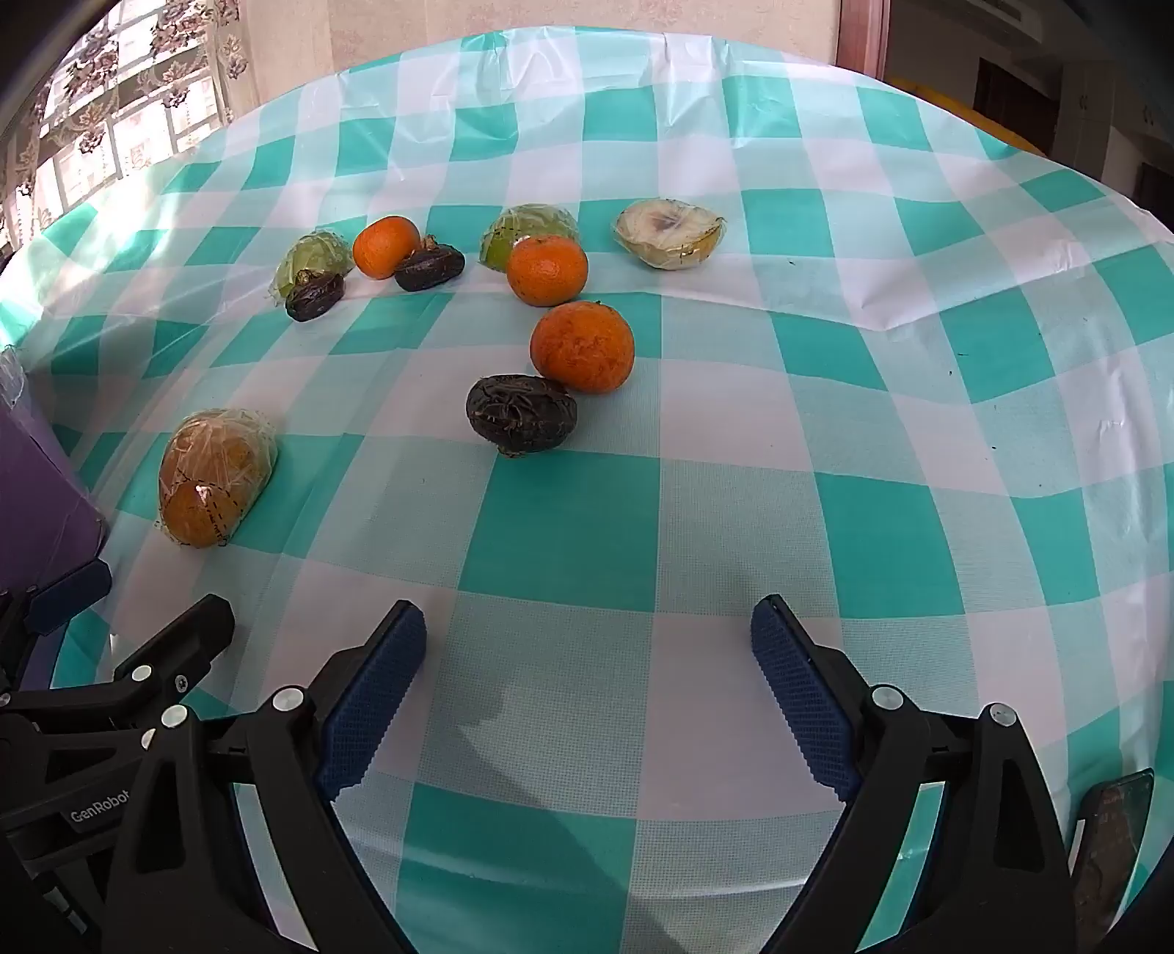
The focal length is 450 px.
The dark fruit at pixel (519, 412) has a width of 3.5 cm.
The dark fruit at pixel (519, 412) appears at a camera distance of 13.7 cm.
